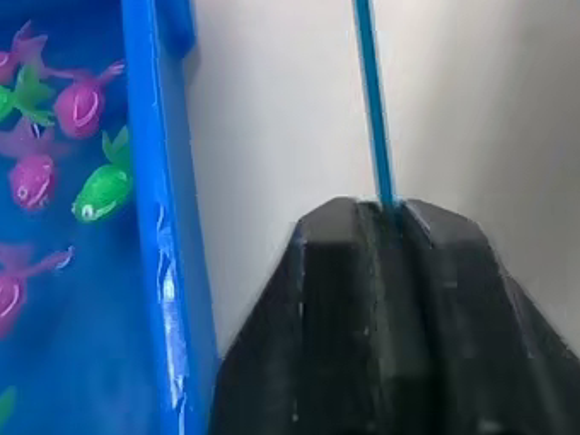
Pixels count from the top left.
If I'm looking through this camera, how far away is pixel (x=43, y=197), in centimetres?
25.3 cm
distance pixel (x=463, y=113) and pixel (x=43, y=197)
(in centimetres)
16.7 cm
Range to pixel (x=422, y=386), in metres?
0.062 m
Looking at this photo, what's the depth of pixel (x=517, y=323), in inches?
2.5 in
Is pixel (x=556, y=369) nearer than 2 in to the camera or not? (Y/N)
N
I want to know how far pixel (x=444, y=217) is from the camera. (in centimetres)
7.9 cm
